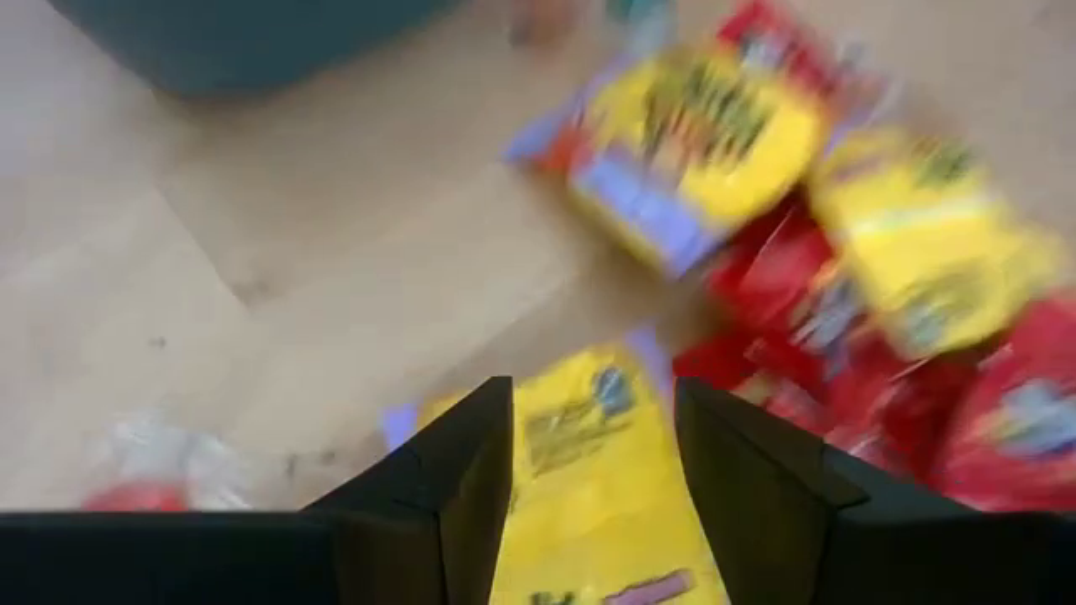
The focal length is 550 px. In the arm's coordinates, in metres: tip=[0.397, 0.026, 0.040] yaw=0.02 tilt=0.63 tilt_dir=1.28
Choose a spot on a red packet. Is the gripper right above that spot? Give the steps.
Red packet: at (1011, 446)
Where the gripper would land: (560, 411)
Offset right in the picture ≈ 0.104 m
Offset up in the picture ≈ -0.009 m
Picture right, in the arm's axes = (cos(yaw), sin(yaw)) = (cos(0.02), sin(0.02)) = (1.000, 0.020)
Picture up, in the arm's axes = (-sin(yaw), cos(yaw)) = (-0.020, 1.000)
Move = offset right × picture right + offset up × picture up = 0.104 × (1.000, 0.020) + (-0.009) × (-0.020, 1.000) = (0.104, -0.007) m
New position = tip + move = (0.397, 0.026) + (0.104, -0.007) = (0.501, 0.019) m
Length of the move = √(0.104² + (-0.007)²) = 0.104 m
Lined up (within 0.02 m)? 0.104 ≥ 0.02, so no
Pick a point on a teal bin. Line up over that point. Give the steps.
Teal bin: at (210, 47)
Where the gripper would land: (560, 411)
Offset right in the picture ≈ -0.090 m
Offset up in the picture ≈ 0.090 m
Picture right, in the arm's axes = (cos(yaw), sin(yaw)) = (cos(0.02), sin(0.02)) = (1.000, 0.020)
Picture up, in the arm's axes = (-sin(yaw), cos(yaw)) = (-0.020, 1.000)
Move = offset right × picture right + offset up × picture up = -0.090 × (1.000, 0.020) + 0.090 × (-0.020, 1.000) = (-0.092, 0.088) m
New position = tip + move = (0.397, 0.026) + (-0.092, 0.088) = (0.305, 0.114) m
Length of the move = √((-0.092)² + 0.088²) = 0.127 m
Lined up to begin with (within 0.02 m)? 0.127 ≥ 0.02, so no
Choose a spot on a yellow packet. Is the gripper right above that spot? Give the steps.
Yellow packet: at (950, 266)
Where the gripper would land: (560, 411)
Offset right in the picture ≈ 0.105 m
Offset up in the picture ≈ 0.039 m
Picture right, in the arm's axes = (cos(yaw), sin(yaw)) = (cos(0.02), sin(0.02)) = (1.000, 0.020)
Picture up, in the arm's axes = (-sin(yaw), cos(yaw)) = (-0.020, 1.000)
Move = offset right × picture right + offset up × picture up = 0.105 × (1.000, 0.020) + 0.039 × (-0.020, 1.000) = (0.104, 0.041) m
New position = tip + move = (0.397, 0.026) + (0.104, 0.041) = (0.501, 0.067) m
Length of the move = √(0.104² + 0.041²) = 0.112 m
Lined up (within 0.02 m)? 0.112 ≥ 0.02, so no
